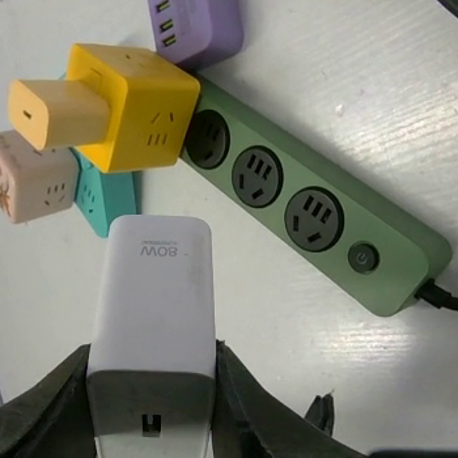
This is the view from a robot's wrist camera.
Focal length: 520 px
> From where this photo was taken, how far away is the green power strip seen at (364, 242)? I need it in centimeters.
27.0 centimeters
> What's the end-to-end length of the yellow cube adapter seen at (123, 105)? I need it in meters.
0.098 meters
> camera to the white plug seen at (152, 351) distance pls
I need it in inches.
4.8 inches
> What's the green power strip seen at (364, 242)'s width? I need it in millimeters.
51 millimeters
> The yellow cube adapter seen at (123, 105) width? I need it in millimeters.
69 millimeters
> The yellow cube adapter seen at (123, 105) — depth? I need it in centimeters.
28.6 centimeters
